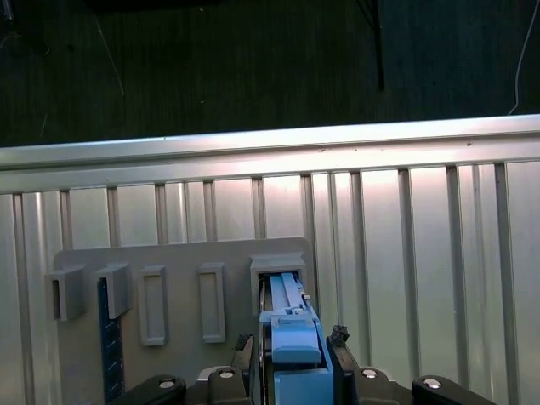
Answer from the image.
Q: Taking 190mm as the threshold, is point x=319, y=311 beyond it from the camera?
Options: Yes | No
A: Yes
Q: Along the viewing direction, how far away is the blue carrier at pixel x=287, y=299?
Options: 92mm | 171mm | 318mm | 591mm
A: 171mm
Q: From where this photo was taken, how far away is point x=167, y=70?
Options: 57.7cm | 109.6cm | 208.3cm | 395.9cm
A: 109.6cm
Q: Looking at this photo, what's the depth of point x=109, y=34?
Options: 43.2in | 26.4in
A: 43.2in
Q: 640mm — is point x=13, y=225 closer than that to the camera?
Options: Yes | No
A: Yes
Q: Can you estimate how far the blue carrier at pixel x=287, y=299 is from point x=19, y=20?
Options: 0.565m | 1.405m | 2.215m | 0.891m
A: 1.405m
